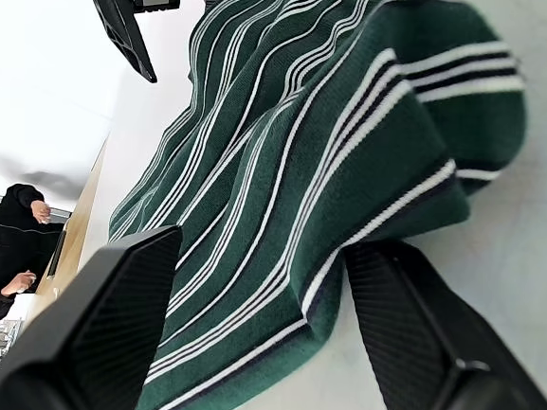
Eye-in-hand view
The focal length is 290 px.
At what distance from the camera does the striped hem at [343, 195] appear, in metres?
Approximately 0.076 m.
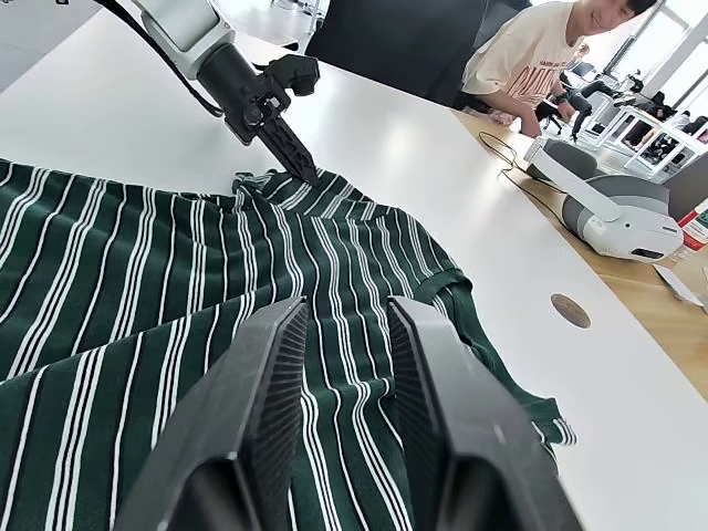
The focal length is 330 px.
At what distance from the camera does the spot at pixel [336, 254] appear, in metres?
Approximately 0.294 m.
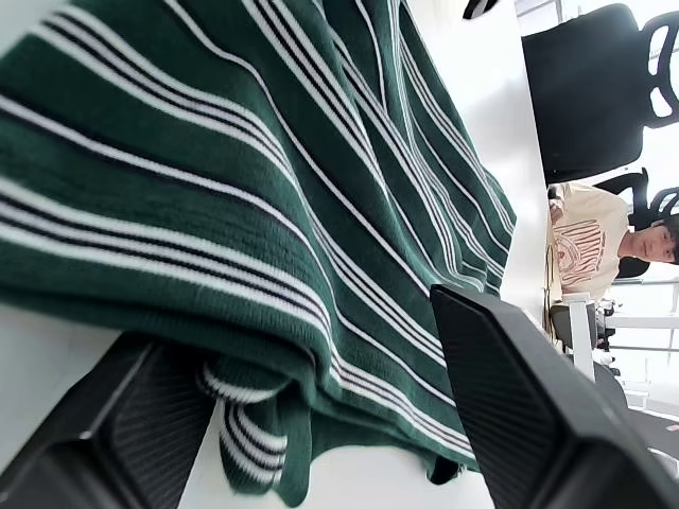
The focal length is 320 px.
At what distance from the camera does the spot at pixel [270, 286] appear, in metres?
Approximately 0.071 m.
